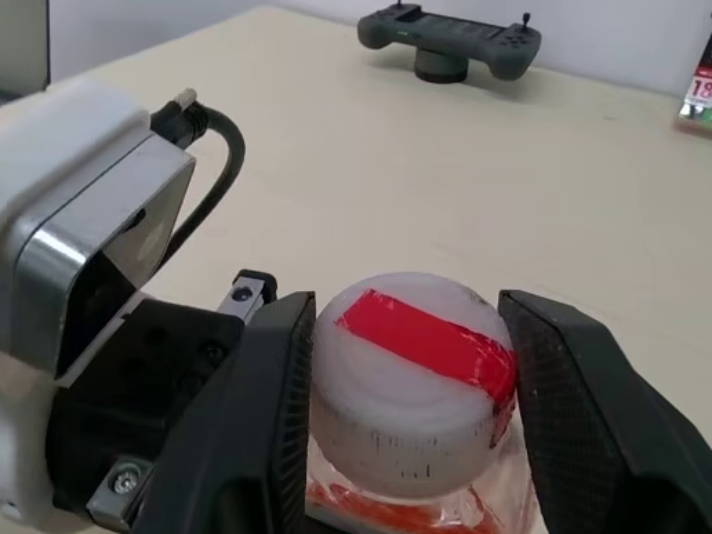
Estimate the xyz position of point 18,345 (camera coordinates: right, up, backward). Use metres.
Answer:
(-0.062, -0.015, -0.099)

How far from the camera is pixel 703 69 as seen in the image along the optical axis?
1.675ft

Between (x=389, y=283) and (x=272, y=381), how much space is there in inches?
1.33

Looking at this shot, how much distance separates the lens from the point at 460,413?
82 millimetres

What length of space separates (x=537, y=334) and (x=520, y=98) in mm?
561

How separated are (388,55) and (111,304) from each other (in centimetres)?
63.5

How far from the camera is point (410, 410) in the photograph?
82 millimetres

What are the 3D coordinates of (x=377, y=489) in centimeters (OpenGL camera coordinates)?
(0.3, -3.6, -8.8)

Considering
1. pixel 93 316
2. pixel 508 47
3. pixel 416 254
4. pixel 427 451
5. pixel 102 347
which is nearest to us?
pixel 427 451

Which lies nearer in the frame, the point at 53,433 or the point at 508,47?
the point at 53,433

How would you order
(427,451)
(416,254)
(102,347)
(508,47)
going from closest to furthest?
(427,451) < (102,347) < (416,254) < (508,47)

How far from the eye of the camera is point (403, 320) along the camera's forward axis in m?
0.093

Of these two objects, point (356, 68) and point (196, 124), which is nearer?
point (196, 124)

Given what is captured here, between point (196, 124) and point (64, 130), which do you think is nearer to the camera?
point (64, 130)

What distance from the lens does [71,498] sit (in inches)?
5.07

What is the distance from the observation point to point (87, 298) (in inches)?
3.87

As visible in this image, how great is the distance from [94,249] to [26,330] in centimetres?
2.3

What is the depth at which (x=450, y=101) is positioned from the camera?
0.585 metres

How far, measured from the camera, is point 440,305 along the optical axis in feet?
0.313

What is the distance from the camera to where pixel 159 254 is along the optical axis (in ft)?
0.435

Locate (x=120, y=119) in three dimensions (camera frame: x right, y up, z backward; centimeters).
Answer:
(-4.4, 2.8, -10.1)

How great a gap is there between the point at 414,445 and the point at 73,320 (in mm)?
64
